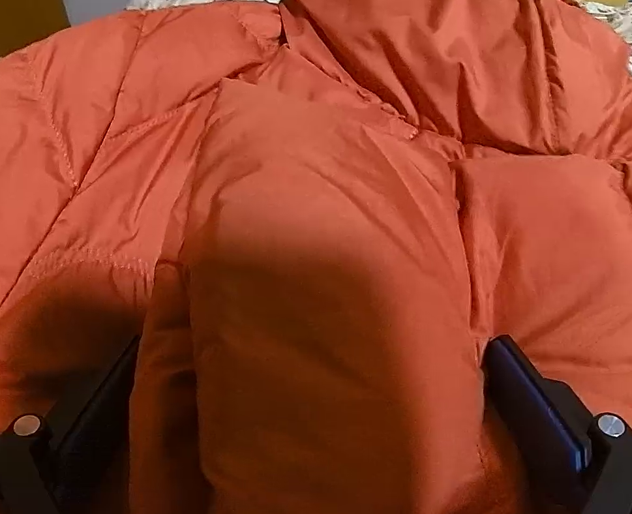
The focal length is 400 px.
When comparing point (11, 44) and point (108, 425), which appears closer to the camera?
point (108, 425)

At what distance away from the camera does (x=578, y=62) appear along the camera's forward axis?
132 millimetres

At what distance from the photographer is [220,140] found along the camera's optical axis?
109 mm

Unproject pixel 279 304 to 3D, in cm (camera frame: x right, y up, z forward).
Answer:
(-0.8, -1.0, 8.3)

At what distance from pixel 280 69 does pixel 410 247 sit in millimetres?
90

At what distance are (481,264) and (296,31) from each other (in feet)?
0.395

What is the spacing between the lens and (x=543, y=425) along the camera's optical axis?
0.072 meters

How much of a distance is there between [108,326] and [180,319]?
20mm

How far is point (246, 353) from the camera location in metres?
0.081

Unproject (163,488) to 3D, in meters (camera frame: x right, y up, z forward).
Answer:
(-0.034, -0.052, 0.074)

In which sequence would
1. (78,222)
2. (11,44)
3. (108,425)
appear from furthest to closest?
(11,44)
(78,222)
(108,425)

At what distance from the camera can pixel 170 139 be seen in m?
0.116

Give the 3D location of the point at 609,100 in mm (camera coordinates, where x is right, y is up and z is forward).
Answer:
(135, 69, 138)

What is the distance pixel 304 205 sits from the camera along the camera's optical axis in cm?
9.2

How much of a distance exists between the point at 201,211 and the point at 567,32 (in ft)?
0.554

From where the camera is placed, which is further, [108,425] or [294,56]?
[294,56]

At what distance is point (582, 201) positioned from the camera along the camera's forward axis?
0.116 meters

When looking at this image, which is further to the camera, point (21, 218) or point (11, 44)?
point (11, 44)

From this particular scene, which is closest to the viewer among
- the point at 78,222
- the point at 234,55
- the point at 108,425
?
the point at 108,425

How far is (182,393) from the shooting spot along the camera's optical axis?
0.084 metres

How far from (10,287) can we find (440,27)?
161 mm

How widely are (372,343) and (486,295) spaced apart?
0.044 meters

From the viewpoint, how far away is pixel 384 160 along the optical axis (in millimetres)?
111
